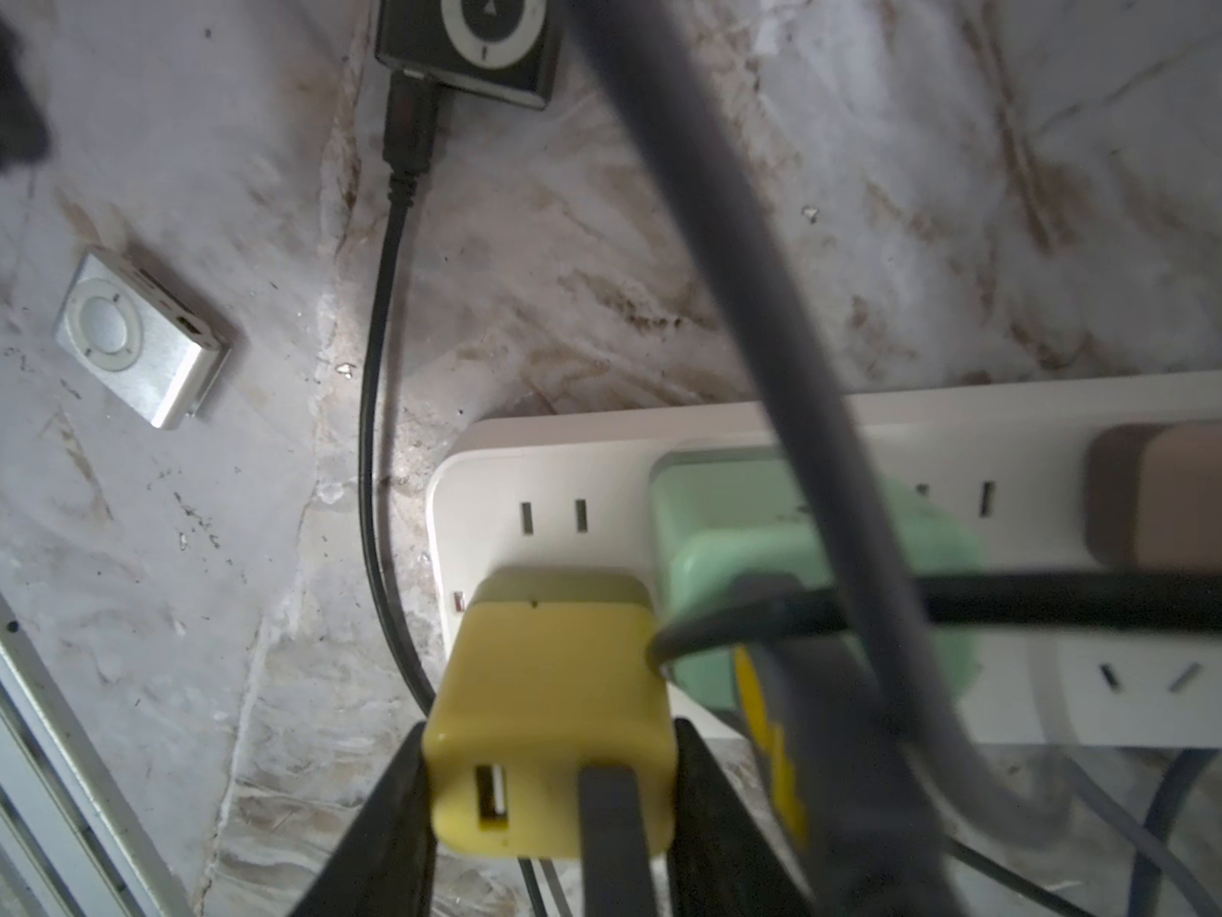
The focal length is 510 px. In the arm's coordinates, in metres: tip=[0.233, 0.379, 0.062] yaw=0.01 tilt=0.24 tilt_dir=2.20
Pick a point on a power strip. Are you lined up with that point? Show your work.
Power strip: at (540, 485)
Spot straight below the gripper: (555, 748)
Gap right in the image: about -0.008 m
Gap up in the image: about 0.038 m
Image right, in the arm's axes = (cos(yaw), sin(yaw)) = (cos(0.01), sin(0.01)) = (1.000, 0.010)
Image up, in the arm's axes = (-sin(yaw), cos(yaw)) = (-0.010, 1.000)
Move = gap right * image right + gap up * image up = -0.008 * (1.000, 0.010) + 0.038 * (-0.010, 1.000) = (-0.008, 0.038) m
Target = tip + move = (0.233, 0.379) + (-0.008, 0.038) = (0.225, 0.417) m
Length of the move = sqrt((-0.008)^2 + 0.038^2) = 0.039 m
Lined up (within 0.02 m)? 0.039 >= 0.02, so no
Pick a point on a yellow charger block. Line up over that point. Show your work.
Yellow charger block: at (550, 698)
Spot straight below the gripper: (555, 748)
Gap right in the image: about 0.001 m
Gap up in the image: about 0.018 m
Image right, in the arm's axes = (cos(yaw), sin(yaw)) = (cos(0.01), sin(0.01)) = (1.000, 0.010)
Image up, in the arm's axes = (-sin(yaw), cos(yaw)) = (-0.010, 1.000)
Move = gap right * image right + gap up * image up = 0.001 * (1.000, 0.010) + 0.018 * (-0.010, 1.000) = (0.001, 0.018) m
Target = tip + move = (0.233, 0.379) + (0.001, 0.018) = (0.234, 0.397) m
Length of the move = sqrt(0.001^2 + 0.018^2) = 0.018 m
Lined up before moving (within 0.02 m)? 0.018 < 0.02, so yes
